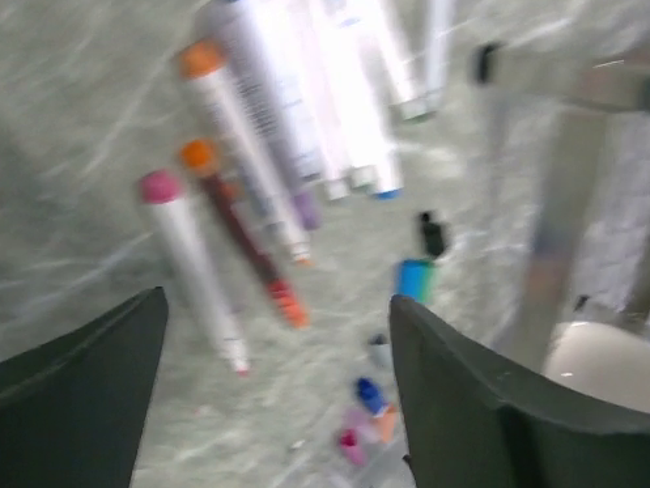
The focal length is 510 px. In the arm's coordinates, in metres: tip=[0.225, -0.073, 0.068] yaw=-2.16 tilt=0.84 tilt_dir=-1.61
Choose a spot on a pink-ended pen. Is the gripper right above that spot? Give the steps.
Pink-ended pen: pixel (188, 266)
Going straight down, the gripper lands at: (171, 236)
Gap right in the image ≈ 0.007 m
Gap up in the image ≈ -0.017 m
Image right, in the arm's axes = (cos(yaw), sin(yaw)) = (cos(-2.16), sin(-2.16)) = (-0.556, -0.831)
Image up, in the arm's axes = (-sin(yaw), cos(yaw)) = (0.831, -0.556)
Move = gap right * image right + gap up * image up = 0.007 * (-0.556, -0.831) + (-0.017) * (0.831, -0.556) = (-0.018, 0.004) m
Target = tip + move = (0.225, -0.073) + (-0.018, 0.004) = (0.207, -0.069) m
Distance to move = sqrt((-0.018)^2 + 0.004^2) = 0.018 m
Lined up (within 0.02 m)? 0.018 < 0.02, so yes
